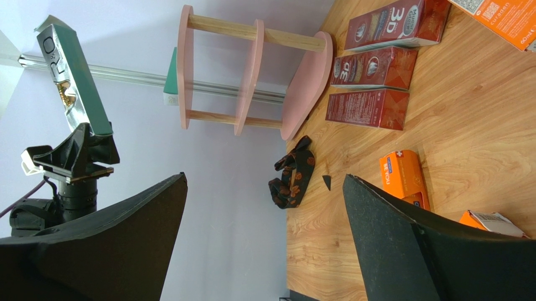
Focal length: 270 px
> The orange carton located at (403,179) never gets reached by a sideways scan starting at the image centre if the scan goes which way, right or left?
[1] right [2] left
[2] left
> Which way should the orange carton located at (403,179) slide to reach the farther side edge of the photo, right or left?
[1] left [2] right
[1] left
